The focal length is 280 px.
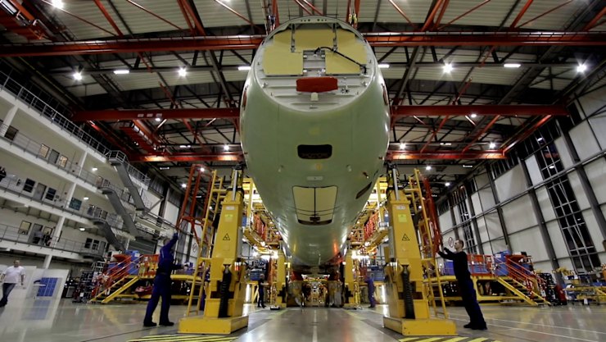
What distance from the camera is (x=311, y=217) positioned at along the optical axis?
3.75 metres

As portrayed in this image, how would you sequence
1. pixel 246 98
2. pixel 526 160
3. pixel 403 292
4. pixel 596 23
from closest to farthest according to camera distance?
1. pixel 246 98
2. pixel 403 292
3. pixel 596 23
4. pixel 526 160

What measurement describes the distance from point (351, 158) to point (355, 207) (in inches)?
51.4

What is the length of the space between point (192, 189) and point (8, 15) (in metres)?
24.8

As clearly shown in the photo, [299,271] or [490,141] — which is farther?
[490,141]

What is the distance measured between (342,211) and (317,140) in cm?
157

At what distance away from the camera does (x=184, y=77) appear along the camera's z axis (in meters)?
15.9

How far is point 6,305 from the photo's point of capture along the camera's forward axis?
9156 millimetres

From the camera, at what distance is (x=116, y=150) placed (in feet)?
77.4

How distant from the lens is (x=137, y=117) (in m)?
15.9

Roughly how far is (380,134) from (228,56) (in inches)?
559

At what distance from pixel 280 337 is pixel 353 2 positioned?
12464mm

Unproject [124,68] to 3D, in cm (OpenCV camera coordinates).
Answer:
(-955, -549, 1519)

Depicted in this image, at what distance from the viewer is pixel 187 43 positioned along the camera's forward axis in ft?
39.1

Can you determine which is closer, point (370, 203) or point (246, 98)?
point (246, 98)

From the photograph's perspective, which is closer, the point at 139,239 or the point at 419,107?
the point at 419,107

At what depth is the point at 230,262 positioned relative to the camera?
4.68 meters

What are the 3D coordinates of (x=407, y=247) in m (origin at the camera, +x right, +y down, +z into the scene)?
(1.75, 1.27, 4.73)

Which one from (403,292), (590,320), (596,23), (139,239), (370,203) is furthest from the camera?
(139,239)

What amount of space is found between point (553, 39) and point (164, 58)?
17.7 metres

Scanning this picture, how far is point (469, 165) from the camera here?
26.2 m

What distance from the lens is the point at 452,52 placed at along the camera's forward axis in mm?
14039

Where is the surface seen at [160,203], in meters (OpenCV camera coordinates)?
(-15.04, 3.45, 29.81)
